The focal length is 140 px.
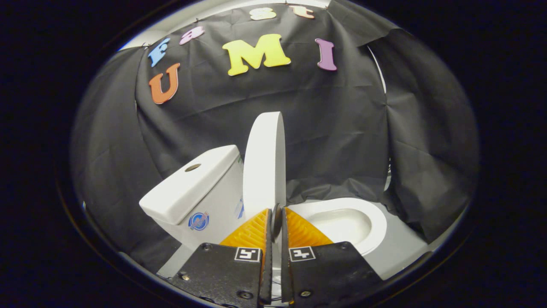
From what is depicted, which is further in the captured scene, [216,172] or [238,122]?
[238,122]

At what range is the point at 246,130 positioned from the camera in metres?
0.907

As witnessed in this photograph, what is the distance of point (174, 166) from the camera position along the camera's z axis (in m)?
0.866

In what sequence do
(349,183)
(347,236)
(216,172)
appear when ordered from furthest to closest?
(349,183) > (347,236) > (216,172)

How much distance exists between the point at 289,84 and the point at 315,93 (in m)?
0.188

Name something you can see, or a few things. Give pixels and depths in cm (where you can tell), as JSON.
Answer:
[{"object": "white toilet lid", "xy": [264, 167]}, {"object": "sticker", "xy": [198, 221], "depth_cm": 19.5}, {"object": "pale floor", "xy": [397, 252]}, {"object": "tank", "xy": [188, 188], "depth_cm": 20.1}, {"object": "round flush button", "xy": [193, 167]}]

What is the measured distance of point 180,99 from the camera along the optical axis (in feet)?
2.363

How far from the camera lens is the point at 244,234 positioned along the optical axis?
92 millimetres

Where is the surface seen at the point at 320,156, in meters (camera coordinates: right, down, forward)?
(0.333, 0.007, 1.028)

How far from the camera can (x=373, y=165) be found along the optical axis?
0.936 meters

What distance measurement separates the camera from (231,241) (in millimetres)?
80

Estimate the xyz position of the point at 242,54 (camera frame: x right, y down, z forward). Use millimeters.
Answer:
(-227, -748, 630)

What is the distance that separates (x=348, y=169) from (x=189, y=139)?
127.9 centimetres

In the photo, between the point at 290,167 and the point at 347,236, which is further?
the point at 290,167

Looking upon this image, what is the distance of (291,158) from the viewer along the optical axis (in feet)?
3.345

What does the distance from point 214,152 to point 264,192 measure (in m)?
0.342

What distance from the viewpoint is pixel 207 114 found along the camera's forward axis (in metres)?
0.815

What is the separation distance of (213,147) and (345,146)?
3.252 feet
